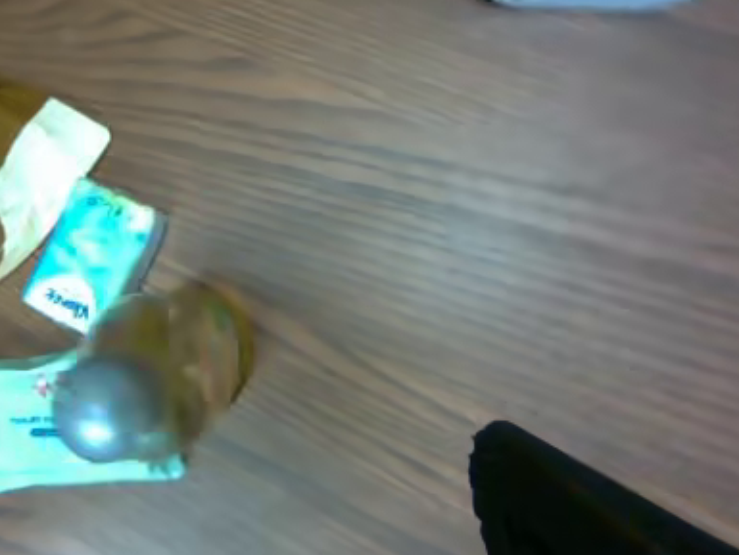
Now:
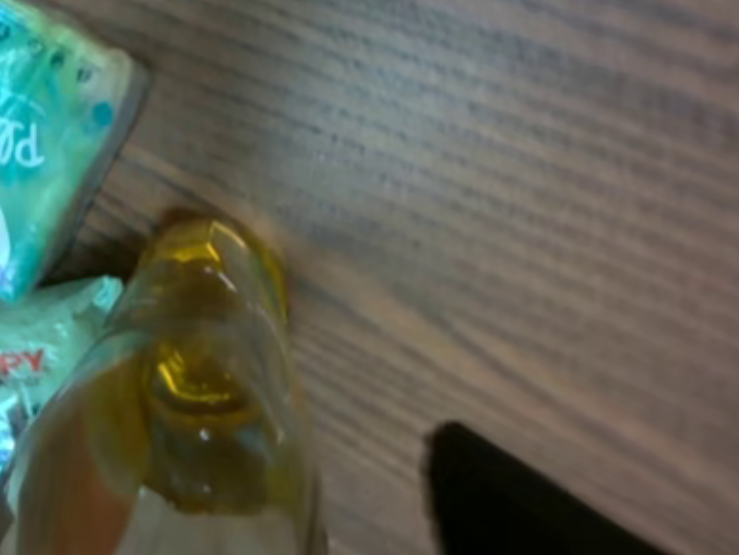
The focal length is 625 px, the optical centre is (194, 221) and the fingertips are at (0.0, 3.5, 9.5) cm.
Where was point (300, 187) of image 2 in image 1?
[254, 274]
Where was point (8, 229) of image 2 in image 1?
[95, 299]
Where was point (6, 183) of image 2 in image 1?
[94, 275]
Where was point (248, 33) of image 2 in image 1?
[220, 193]
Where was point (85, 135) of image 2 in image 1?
[133, 248]
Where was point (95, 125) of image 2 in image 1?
[138, 243]
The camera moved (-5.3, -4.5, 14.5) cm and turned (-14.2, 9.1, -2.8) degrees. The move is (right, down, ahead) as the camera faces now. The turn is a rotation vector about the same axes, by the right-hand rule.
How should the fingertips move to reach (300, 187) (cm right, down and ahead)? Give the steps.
In image 1: (254, 274)
Lens distortion: small
With the camera's turn undone = (254, 274) rotated by (14.2, -9.1, 2.8) degrees = (155, 118)
Shift in x = 155 - 300 = -145 px
Pixels from centre = 155 - 194 = -39 px
Depth = (focal length · move right - pixels from centre · move ahead) / shift = (625 · (-5.3) - (-39) · 14.5) / (-145) = (-3312.5 - (-565.5)) / (-145) = -2747 / (-145) = 18.9 cm
Right of the camera = (x - centre x) · depth / focal length = (300 - 194) · 18.9 / 625 = 3.2 cm
Down from the camera = (y - centre y) · depth / focal length = (187 - 221) · 18.9 / 625 = -1.0 cm
Offset = (right, down, depth) - fingertips = (3.2, -1.0, 18.9) - (0.0, 3.5, 9.5) = (3.2, -4.5, 9.4) cm
If I closed now, would that point be between the fingertips? no
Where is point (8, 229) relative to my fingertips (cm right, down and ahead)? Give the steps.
In image 1: (95, 299)
Lens distortion: small
With the camera's turn undone = (95, 299) rotated by (14.2, -9.1, 2.8) degrees = (-11, 135)
Shift in y = 135 - 229 = -94 px
Pixels from centre = 135 - 221 = -86 px
Depth = (focal length · move down - pixels from centre · move ahead) / shift = (625 · (-4.5) - (-86) · 14.5) / (-94) = (-2812.5 - (-1247)) / (-94) = -1565.5 / (-94) = 16.7 cm
Right of the camera = (x - centre x) · depth / focal length = (8 - 194) · 16.7 / 625 = -5.0 cm
Down from the camera = (y - centre y) · depth / focal length = (229 - 221) · 16.7 / 625 = 0.2 cm
Offset = (right, down, depth) - fingertips = (-5.0, 0.2, 16.7) - (0.0, 3.5, 9.5) = (-5.0, -3.3, 7.2) cm
If I closed now, would that point be between the fingertips? no
